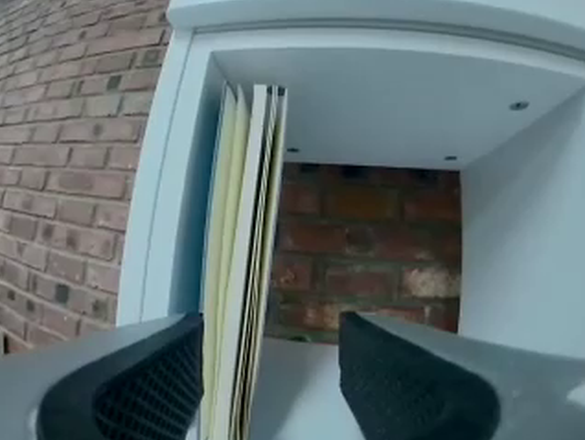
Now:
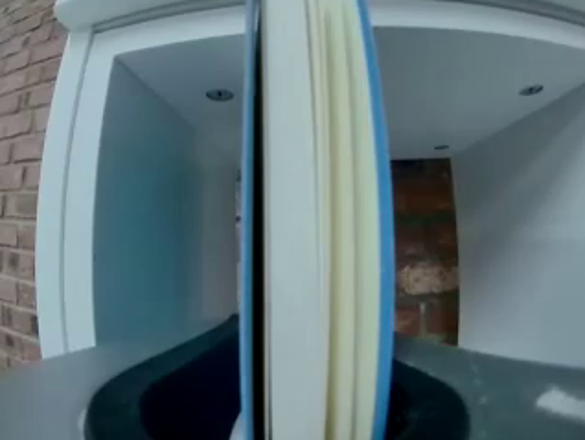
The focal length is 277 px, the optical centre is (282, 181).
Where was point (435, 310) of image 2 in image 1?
[438, 313]
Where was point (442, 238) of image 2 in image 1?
[449, 245]
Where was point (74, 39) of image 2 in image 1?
[178, 36]
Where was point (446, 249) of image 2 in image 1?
[452, 256]
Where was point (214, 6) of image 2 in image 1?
[288, 26]
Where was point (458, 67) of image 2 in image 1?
[457, 84]
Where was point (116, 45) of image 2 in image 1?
[212, 44]
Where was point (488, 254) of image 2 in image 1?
[486, 255]
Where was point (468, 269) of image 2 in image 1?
[469, 276]
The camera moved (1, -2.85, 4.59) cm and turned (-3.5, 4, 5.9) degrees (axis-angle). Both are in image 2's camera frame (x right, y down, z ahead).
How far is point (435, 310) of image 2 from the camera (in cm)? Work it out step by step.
In image 1: (438, 313)
Lens distortion: too large to triangulate
Depth ≈ 34.8 cm
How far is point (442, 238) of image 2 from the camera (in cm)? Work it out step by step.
In image 1: (449, 245)
Lens distortion: too large to triangulate
Depth ≈ 36.2 cm
